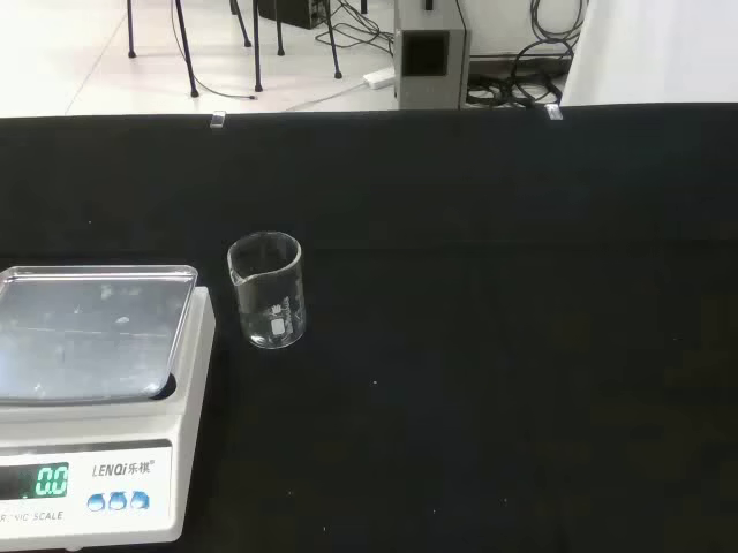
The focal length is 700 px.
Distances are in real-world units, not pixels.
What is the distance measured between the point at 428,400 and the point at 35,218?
1.749 feet

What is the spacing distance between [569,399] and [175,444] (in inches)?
13.49

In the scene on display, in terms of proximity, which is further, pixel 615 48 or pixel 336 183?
pixel 615 48

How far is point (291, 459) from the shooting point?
23.31 inches

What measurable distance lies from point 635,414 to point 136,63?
93.30 inches

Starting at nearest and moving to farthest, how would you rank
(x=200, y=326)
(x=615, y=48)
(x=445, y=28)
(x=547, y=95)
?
(x=200, y=326)
(x=615, y=48)
(x=445, y=28)
(x=547, y=95)

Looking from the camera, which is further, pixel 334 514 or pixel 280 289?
pixel 280 289

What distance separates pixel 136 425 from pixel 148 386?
0.031 meters

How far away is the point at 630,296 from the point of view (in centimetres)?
74.3

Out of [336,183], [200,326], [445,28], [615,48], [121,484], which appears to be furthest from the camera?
[445,28]

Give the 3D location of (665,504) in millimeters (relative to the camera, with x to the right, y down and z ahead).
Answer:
(231, 179, 560)

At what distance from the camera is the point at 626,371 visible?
0.664 metres

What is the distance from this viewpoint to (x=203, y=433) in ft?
2.012

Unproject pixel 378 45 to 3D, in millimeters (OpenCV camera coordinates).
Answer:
(25, -881, 2677)

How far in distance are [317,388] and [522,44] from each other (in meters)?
1.980

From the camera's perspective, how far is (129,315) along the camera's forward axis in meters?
0.616

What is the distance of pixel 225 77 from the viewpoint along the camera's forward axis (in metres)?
2.470

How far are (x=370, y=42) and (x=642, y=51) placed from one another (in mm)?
1292

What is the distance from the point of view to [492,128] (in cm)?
101.3

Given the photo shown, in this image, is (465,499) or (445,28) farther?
(445,28)

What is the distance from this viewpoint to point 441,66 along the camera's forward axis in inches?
81.18

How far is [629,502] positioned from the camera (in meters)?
0.561

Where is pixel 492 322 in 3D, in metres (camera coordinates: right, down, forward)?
(0.123, 0.045, 0.715)
